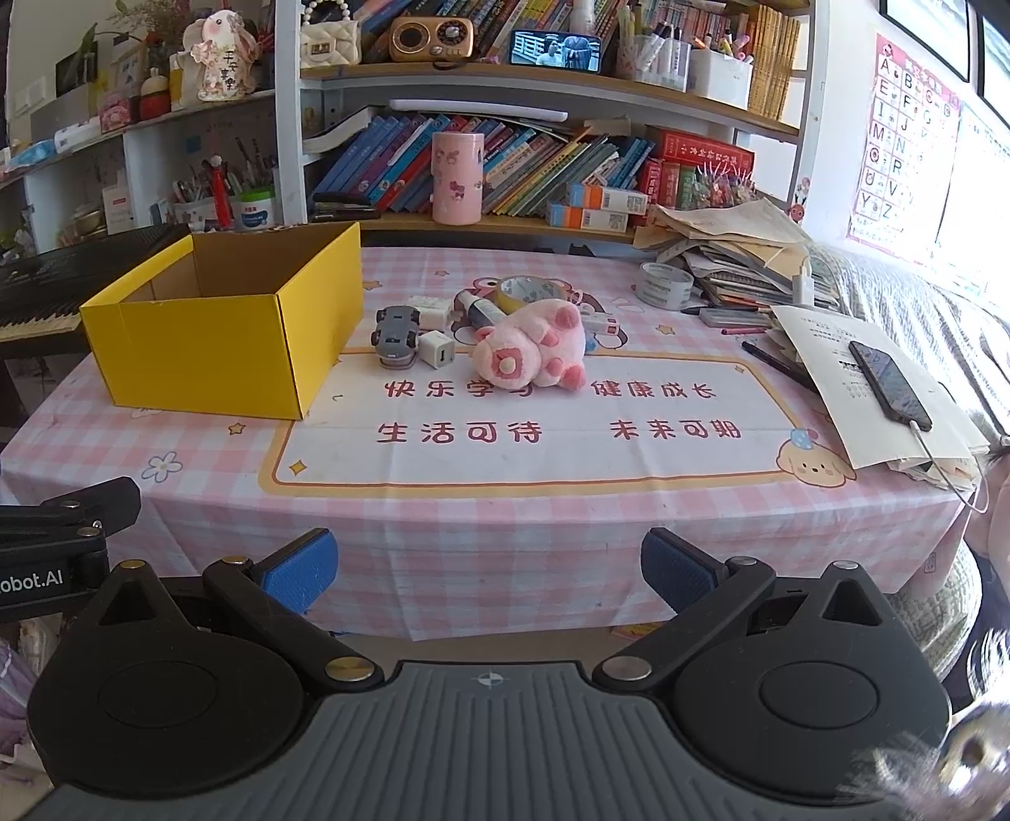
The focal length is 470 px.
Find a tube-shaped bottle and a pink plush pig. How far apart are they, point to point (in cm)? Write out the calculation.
Tube-shaped bottle: at (481, 311), depth ~ 50.5 cm
Pink plush pig: at (531, 354), depth ~ 41.0 cm
Gap in the image plane ~ 7.5 cm
Depth gap = 50.5 - 41.0 = 9.5 cm
Total distance = sqrt(gap in the image plane**2 + depth gap**2) = sqrt(7.5**2 + 9.5**2) = 12.1 cm
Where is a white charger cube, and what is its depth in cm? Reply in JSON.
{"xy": [437, 349], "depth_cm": 44.7}
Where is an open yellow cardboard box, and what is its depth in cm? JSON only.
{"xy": [209, 354], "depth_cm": 34.2}
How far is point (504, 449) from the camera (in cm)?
37.3
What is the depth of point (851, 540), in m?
0.349
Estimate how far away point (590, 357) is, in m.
0.498
